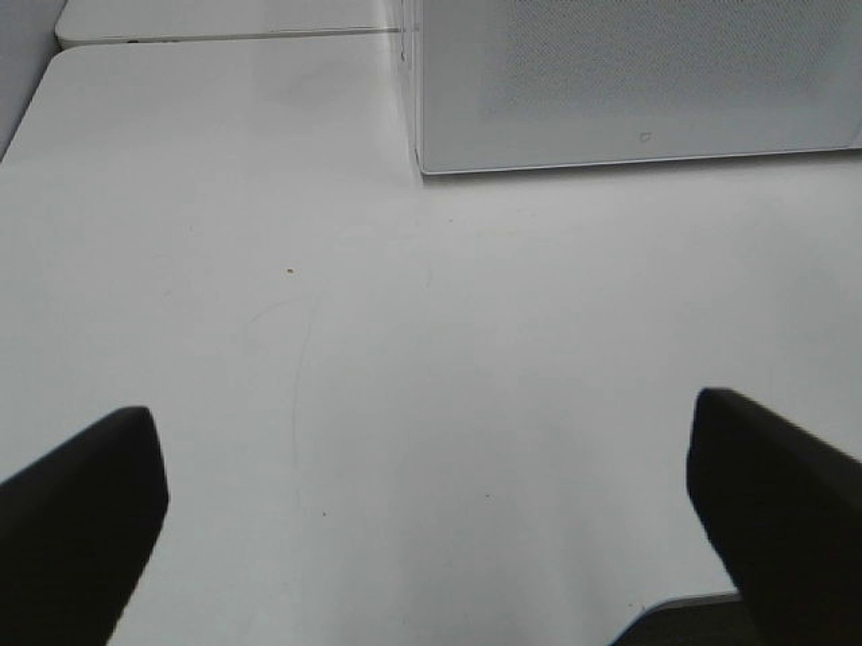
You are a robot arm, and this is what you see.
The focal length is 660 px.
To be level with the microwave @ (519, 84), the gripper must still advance 392 mm.
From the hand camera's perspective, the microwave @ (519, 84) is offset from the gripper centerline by 44 mm up.
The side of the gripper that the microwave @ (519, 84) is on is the right.
